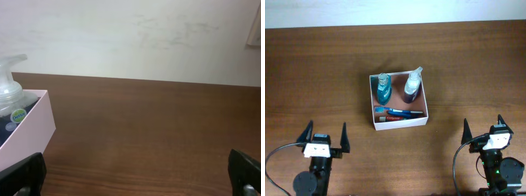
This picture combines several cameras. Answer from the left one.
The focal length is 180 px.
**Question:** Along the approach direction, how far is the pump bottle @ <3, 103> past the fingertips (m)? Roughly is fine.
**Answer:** 0.15 m.

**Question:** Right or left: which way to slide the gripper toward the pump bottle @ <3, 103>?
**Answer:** Left.

